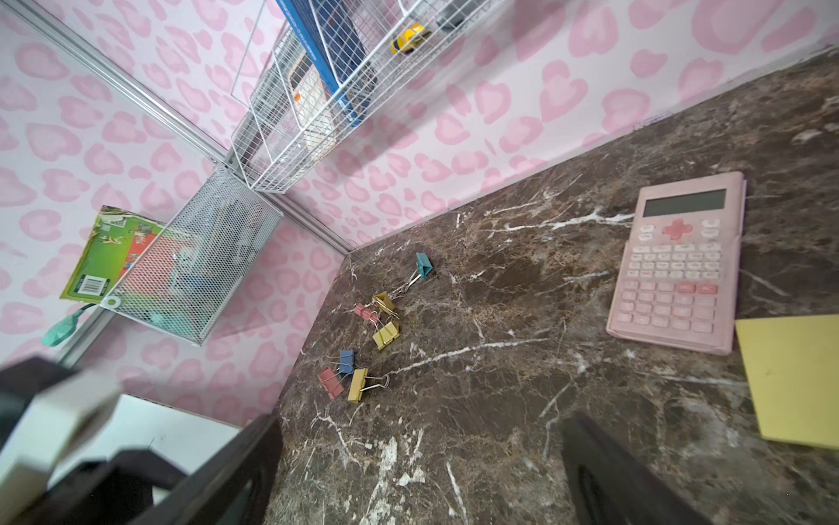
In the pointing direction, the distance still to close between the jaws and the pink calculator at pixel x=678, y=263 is 17.2cm.
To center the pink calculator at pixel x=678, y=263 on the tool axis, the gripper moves 23.0cm right and 2.8cm down.
